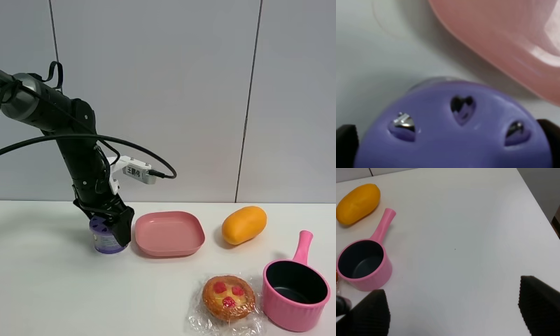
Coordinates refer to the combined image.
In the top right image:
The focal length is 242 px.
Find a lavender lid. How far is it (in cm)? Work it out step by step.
Location: (465, 144)
Opposite edges: (374, 123), (538, 123)
Size in the image = 538 − 374 = 164 px
Real size ≈ 5.6 cm
Depth = focal length × real size ÷ size in the image = 242 × 5.6 ÷ 164 = 8.3 cm
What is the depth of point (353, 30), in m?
0.126
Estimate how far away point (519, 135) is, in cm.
8.4
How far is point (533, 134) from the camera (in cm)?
8.4
